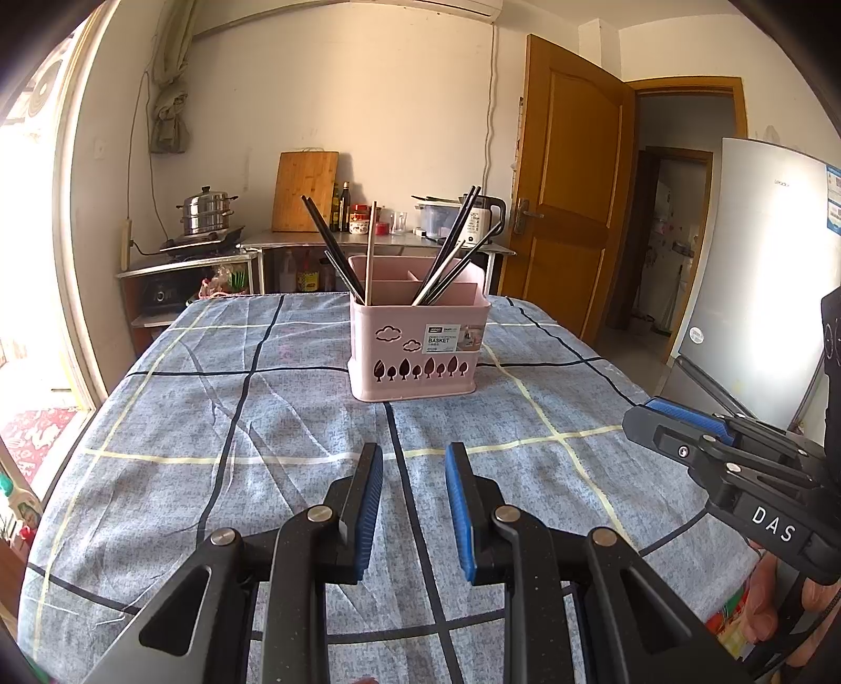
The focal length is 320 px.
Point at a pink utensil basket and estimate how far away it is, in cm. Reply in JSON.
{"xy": [407, 352], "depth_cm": 34.2}
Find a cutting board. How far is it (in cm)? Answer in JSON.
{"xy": [302, 172], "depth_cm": 134.7}
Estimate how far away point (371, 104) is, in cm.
126.5
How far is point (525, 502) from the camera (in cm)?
24.6
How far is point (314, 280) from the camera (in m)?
1.562
